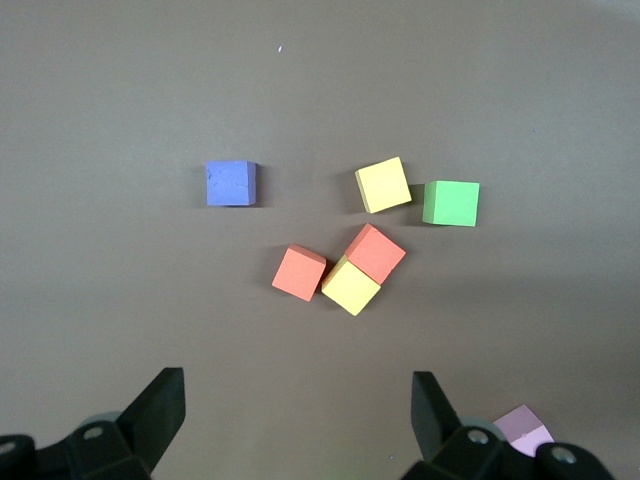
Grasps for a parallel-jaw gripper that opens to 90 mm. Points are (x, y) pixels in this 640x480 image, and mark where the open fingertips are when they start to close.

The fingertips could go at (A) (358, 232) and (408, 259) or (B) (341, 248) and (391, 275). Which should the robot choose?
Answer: B

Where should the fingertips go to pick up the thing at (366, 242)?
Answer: [[339, 251], [383, 284]]

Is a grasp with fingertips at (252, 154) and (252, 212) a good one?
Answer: Yes

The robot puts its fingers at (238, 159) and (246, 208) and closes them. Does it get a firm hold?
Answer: Yes

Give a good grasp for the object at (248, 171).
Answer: [[223, 157], [245, 209]]

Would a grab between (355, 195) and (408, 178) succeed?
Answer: Yes

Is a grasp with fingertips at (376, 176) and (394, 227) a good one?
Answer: No

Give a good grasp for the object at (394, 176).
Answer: [[355, 194], [407, 177]]

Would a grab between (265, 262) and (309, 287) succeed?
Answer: No

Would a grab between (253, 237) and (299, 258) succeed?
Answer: No

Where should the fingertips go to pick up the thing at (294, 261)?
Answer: [[276, 259], [324, 281]]

